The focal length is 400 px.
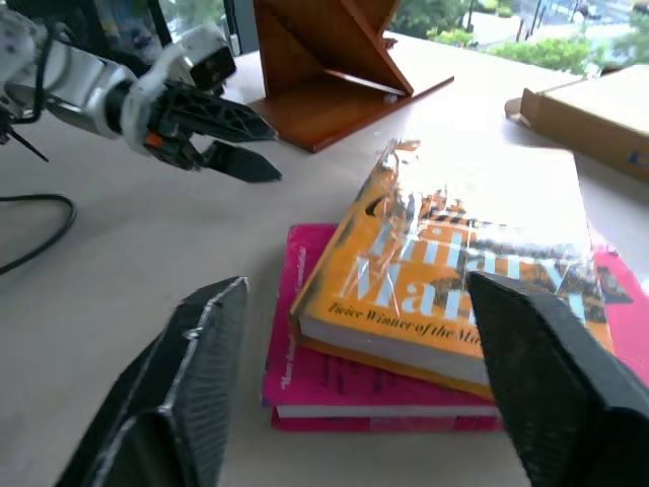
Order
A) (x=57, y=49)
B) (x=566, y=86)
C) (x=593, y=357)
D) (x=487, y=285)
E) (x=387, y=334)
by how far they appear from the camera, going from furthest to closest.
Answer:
(x=566, y=86) → (x=57, y=49) → (x=387, y=334) → (x=487, y=285) → (x=593, y=357)

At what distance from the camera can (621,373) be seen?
6.0 centimetres

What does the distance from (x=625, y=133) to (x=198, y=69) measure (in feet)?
1.270

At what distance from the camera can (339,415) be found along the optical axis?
0.648ft

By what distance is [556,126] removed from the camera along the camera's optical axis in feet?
1.405

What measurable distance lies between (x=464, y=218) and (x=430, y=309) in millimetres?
78

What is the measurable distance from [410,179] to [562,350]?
23.2 cm

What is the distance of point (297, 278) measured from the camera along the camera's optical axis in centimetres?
24.9

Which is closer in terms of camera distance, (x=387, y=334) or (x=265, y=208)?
(x=387, y=334)

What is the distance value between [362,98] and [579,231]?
0.371 m

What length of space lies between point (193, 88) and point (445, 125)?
319 mm

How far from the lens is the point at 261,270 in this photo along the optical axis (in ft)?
1.021

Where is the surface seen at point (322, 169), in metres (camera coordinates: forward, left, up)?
(0.436, -0.004, 0.079)

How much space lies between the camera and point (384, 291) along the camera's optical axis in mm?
206

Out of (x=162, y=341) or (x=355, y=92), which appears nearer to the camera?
(x=162, y=341)

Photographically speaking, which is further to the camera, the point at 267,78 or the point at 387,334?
the point at 267,78

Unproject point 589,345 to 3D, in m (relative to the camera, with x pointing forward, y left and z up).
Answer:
(0.065, -0.045, -0.017)

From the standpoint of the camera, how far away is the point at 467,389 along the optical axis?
0.601ft

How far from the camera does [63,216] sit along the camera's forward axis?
383 mm

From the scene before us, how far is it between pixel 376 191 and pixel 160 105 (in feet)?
0.589

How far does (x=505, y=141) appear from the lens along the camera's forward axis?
455 mm

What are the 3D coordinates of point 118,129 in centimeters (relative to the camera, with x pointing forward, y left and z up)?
(32.4, 16.4, 9.3)

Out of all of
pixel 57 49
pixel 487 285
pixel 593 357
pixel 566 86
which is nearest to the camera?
pixel 593 357
